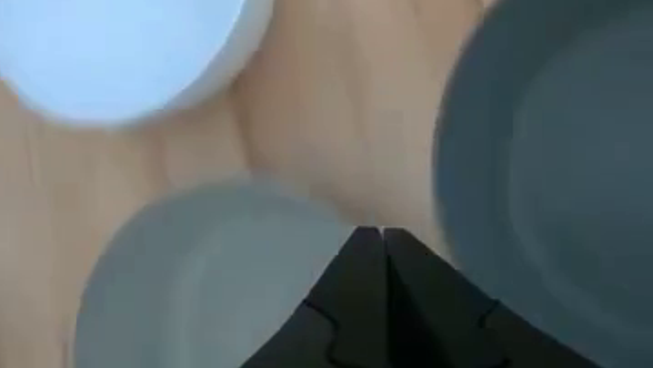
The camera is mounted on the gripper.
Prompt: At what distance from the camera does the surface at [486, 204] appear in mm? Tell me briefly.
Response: 205 mm.

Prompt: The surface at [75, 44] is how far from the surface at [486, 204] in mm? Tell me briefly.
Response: Around 237 mm.

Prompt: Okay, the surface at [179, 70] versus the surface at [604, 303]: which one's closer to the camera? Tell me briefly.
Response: It's the surface at [604, 303].

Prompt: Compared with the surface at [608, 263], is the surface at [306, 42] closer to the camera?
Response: No

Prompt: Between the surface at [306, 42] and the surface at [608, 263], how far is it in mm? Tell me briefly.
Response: About 175 mm.

